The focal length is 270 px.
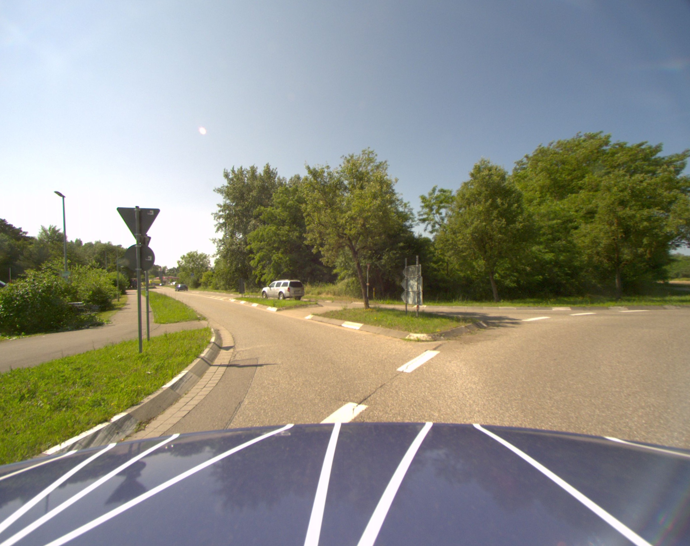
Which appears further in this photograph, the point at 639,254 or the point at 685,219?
the point at 639,254

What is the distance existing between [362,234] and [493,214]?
1124cm

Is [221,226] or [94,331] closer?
[94,331]

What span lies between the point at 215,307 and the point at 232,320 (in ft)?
22.3

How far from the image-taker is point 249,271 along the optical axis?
44.7 meters

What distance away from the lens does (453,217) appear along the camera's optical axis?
16934mm

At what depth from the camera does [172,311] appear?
15994 mm

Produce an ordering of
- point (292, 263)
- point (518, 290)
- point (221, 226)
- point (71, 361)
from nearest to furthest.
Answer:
point (71, 361), point (518, 290), point (292, 263), point (221, 226)

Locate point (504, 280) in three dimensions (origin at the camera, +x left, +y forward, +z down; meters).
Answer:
(-12.08, 20.86, 0.62)

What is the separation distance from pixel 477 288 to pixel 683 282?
5741 cm

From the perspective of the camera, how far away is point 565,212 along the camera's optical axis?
61.8 feet

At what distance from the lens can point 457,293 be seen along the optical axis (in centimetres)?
2158

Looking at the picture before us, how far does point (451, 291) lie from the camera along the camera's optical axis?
72.0 ft

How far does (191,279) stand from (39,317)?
61497mm

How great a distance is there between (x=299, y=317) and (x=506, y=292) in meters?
16.8

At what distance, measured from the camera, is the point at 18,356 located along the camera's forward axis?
6.88 m

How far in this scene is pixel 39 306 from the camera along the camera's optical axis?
1036 cm

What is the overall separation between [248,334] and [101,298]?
729 inches

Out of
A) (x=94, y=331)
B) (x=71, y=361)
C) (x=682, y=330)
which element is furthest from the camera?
(x=94, y=331)

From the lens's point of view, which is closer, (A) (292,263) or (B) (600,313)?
(B) (600,313)

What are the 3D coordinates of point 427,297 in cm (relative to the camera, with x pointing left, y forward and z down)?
(-671, 2236, 204)

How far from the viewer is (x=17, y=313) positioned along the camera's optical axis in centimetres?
1006

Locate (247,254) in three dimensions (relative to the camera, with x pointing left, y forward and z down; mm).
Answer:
(14629, 40155, -2651)
